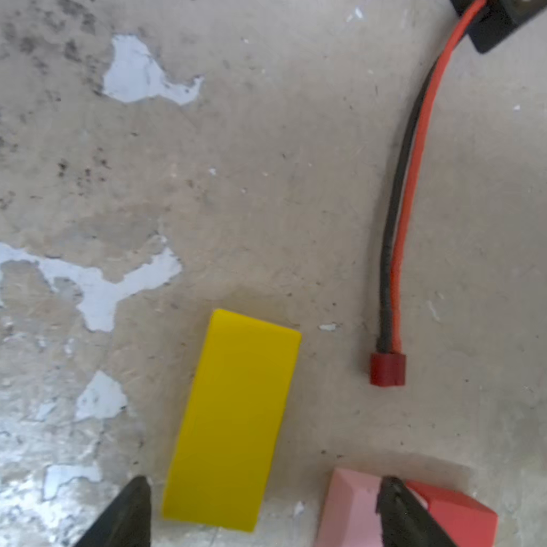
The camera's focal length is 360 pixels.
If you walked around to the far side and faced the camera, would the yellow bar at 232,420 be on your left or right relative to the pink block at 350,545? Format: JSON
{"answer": "right"}
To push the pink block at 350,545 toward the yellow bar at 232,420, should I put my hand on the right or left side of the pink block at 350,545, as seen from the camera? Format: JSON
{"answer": "right"}
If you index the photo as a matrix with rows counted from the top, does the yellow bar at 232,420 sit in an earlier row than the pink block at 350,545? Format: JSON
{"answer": "yes"}
